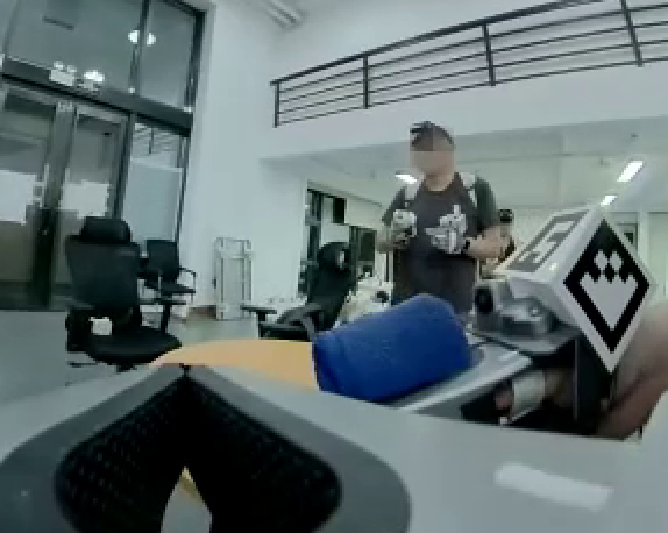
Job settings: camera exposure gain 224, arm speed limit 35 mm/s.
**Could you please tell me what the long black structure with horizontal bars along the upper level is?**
A railing.

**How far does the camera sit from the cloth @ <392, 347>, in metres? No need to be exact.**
0.2 m

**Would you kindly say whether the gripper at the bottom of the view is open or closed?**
It looks slightly open.

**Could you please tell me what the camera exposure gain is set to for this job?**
The camera exposure gain is set to 224.

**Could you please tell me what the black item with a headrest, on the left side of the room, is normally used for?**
It is normally used for sitting on.

